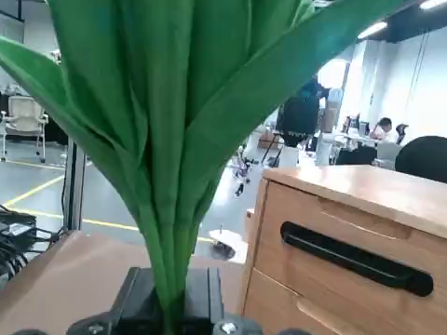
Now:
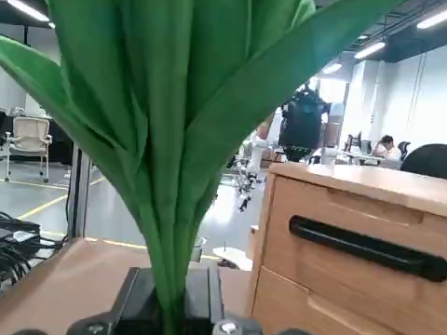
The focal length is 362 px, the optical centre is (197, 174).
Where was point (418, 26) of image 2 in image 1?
[421, 6]
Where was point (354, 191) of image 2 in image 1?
[344, 202]
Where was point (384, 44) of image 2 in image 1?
[386, 24]
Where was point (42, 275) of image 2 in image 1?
[39, 270]
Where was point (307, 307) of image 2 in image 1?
[296, 311]
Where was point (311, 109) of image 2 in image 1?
[309, 94]
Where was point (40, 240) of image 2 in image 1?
[36, 232]
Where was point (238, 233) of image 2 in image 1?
[234, 217]
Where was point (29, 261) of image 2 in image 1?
[25, 255]
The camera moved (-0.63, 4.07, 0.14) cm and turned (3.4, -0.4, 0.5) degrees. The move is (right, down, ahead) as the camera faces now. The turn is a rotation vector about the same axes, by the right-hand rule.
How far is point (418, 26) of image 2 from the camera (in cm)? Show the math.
Same point in image 1: (421, 6)
Lens distortion: small
Without the rotation = (421, 6) rotated by (-3.4, 0.4, -0.5) degrees = (417, 29)
Parallax in y = 29 - 26 = 3 px, too small to triangulate
Estimated depth ≈ 582.0 cm
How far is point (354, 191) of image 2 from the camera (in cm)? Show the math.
Same point in image 1: (344, 202)
Lens distortion: small
Without the rotation = (344, 202) rotated by (-3.4, 0.4, -0.5) degrees = (348, 223)
Parallax in y = 223 - 191 = 32 px
Pixels from centre = 223 - 174 = 49 px
Depth = (focal length · move down - pixels from centre · move ahead) / parallax = (362 · 4.07 - 49 · 0.14) / 32 = (1473.34 - 6.86) / 32 = 1466.48 / 32 = 45.8 cm
